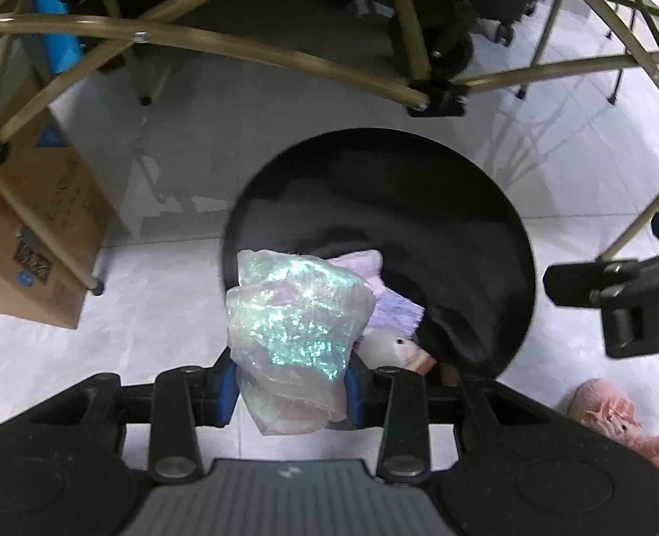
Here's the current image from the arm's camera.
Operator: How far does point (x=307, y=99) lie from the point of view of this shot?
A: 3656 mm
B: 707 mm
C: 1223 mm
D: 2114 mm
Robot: B
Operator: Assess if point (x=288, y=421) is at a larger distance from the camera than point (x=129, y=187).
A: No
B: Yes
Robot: A
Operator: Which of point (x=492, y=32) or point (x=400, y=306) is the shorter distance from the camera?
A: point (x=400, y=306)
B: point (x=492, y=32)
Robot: A
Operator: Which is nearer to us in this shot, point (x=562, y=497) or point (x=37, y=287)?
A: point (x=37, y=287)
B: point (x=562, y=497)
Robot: B
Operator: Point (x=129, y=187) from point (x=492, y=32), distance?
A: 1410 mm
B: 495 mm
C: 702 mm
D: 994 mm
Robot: D
